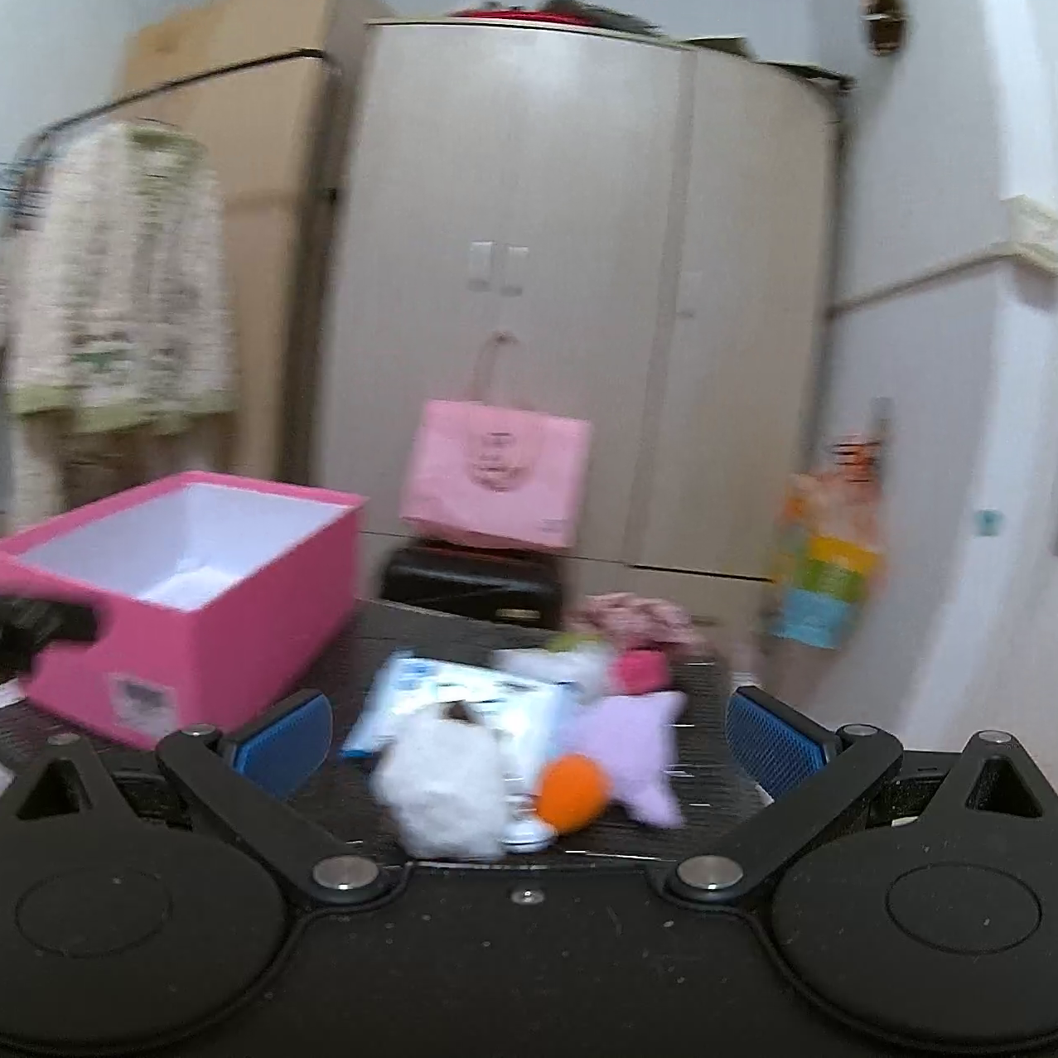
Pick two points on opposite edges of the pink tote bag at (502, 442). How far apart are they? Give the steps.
Real span ≈ 33.7 cm
Opposite edges: (418, 427), (587, 458)
Span in the image = √((587 - 418)² + (458 - 427)²) = 172 px
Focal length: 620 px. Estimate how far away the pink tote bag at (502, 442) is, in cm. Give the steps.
Distance = focal length · real span / span in the image = 620 · 33.7 / 172 = 121.5 cm
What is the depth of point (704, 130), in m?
1.057
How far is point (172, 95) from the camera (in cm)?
109.8
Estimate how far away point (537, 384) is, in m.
1.240
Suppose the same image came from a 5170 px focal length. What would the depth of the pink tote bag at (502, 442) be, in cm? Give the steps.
Distance = focal length · real span / span in the image = 5170 · 33.7 / 172 = 1013.0 cm
